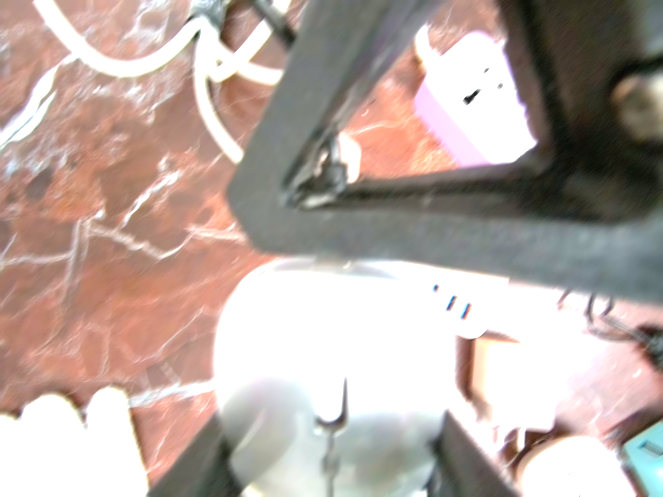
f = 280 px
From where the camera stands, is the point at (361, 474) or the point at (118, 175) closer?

the point at (361, 474)

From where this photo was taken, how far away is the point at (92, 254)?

0.203 m

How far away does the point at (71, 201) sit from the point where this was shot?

0.206 m

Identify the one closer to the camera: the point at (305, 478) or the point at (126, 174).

the point at (305, 478)

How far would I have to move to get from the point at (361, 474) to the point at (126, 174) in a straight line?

0.236 m

